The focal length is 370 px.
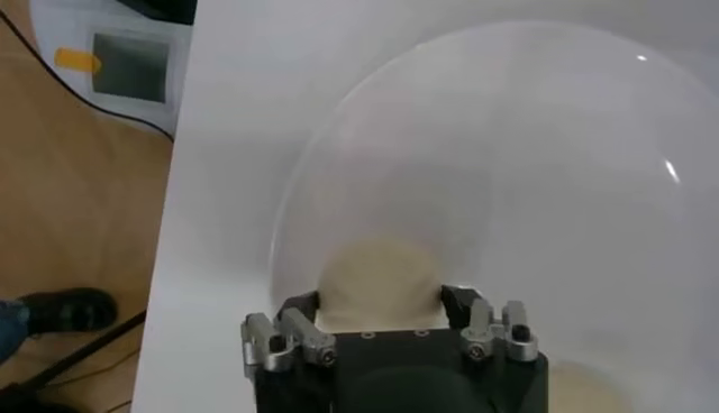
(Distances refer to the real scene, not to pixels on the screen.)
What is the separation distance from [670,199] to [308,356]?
9.79 inches

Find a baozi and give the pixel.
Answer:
(380,278)

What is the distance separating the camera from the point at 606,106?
0.233 meters

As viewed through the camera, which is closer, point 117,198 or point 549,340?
point 549,340

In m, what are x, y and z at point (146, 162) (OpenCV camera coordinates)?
(-0.591, -0.140, 1.004)

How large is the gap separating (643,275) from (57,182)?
128.9cm

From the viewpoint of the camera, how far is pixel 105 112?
791 mm

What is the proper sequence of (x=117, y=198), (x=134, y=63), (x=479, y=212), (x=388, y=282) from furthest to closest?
(x=117, y=198), (x=134, y=63), (x=479, y=212), (x=388, y=282)

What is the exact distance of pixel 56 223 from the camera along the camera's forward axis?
1.014m

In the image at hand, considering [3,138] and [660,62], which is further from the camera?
[3,138]

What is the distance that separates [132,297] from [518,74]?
3.703 feet

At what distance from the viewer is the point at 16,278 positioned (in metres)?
1.019

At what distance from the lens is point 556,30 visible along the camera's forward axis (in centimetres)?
22.6

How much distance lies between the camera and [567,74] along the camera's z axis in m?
0.231

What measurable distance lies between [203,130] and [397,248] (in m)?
0.150

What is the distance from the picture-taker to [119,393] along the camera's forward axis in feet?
3.348

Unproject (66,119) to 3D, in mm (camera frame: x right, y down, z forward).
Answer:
(-813, -258, 1005)

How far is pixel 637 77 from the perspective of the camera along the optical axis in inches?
8.95
